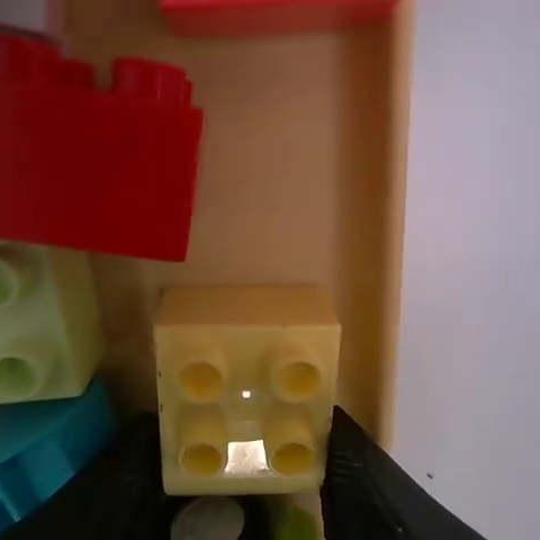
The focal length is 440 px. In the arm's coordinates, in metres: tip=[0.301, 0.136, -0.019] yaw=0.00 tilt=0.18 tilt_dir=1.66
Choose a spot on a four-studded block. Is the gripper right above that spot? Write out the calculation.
Four-studded block: at (249, 410)
Spot straight below the gripper: (240, 433)
Error right in the image ≈ 0.002 m
Error up in the image ≈ 0.014 m
Image right, in the arm's axes = (cos(yaw), sin(yaw)) = (cos(0.00), sin(0.00)) = (1.000, 0.000)
Image up, in the arm's axes = (-sin(yaw), cos(yaw)) = (0.000, 1.000)
Move = error right * image right + error up * image up = 0.002 * (1.000, 0.000) + 0.014 * (0.000, 1.000) = (0.002, 0.014) m
New position = tip + move = (0.301, 0.136) + (0.002, 0.014) = (0.303, 0.150) m
Length of the move = sqrt(0.002^2 + 0.014^2) = 0.014 m
Lined up (within 0.02 m)? 0.014 < 0.02, so yes
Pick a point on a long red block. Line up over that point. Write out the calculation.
Long red block: at (38, 163)
Spot straight below the gripper: (240, 433)
Error right in the image ≈ -0.024 m
Error up in the image ≈ 0.057 m
Image right, in the arm's axes = (cos(yaw), sin(yaw)) = (cos(0.00), sin(0.00)) = (1.000, 0.000)
Image up, in the arm's axes = (-sin(yaw), cos(yaw)) = (0.000, 1.000)
Move = error right * image right + error up * image up = -0.024 * (1.000, 0.000) + 0.057 * (0.000, 1.000) = (-0.024, 0.057) m
New position = tip + move = (0.301, 0.136) + (-0.024, 0.057) = (0.277, 0.193) m
Length of the move = sqrt((-0.024)^2 + 0.057^2) = 0.062 m
Already lined up (within 0.02 m)? 0.062 >= 0.02, so no
